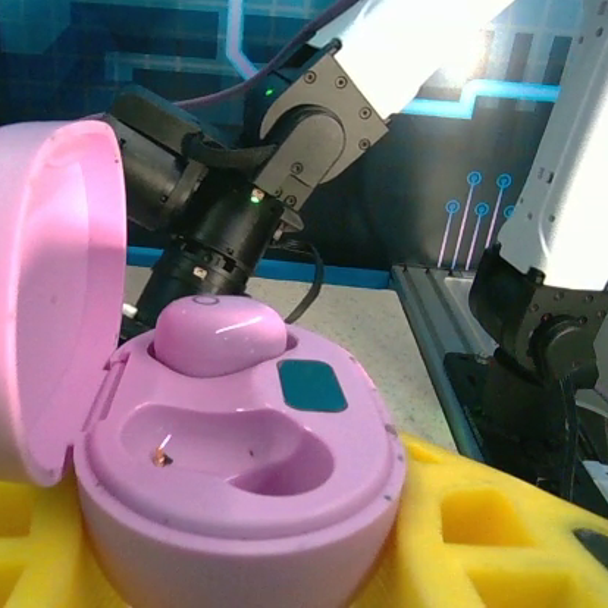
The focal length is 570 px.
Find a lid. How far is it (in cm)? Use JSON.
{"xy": [21, 212], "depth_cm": 5.2}
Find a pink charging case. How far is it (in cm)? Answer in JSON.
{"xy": [229, 442], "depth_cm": 7.1}
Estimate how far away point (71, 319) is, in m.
0.086
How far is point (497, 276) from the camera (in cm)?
41.8
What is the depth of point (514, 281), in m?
0.400
